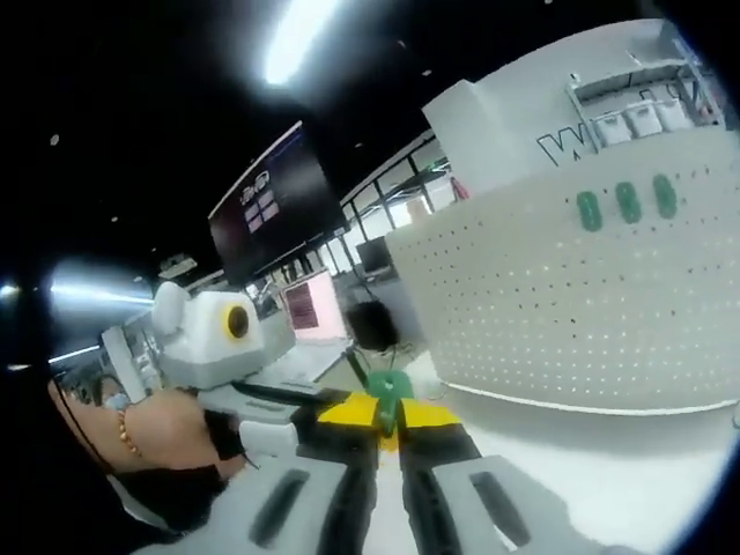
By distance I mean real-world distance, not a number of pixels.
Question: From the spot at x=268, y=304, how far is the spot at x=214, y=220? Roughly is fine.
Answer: Looks like 160 inches.

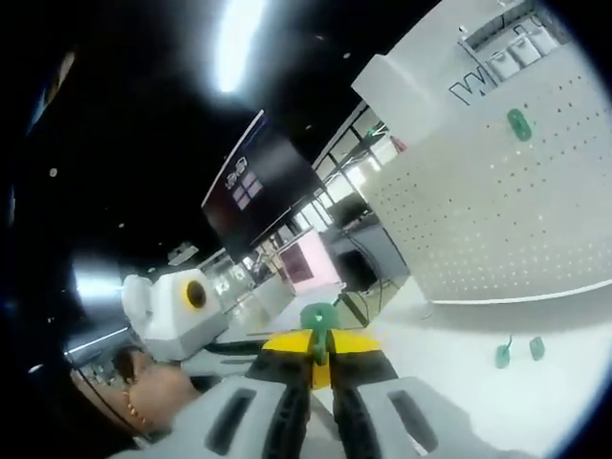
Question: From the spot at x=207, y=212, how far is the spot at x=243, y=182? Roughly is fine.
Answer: Looks like 13 inches.

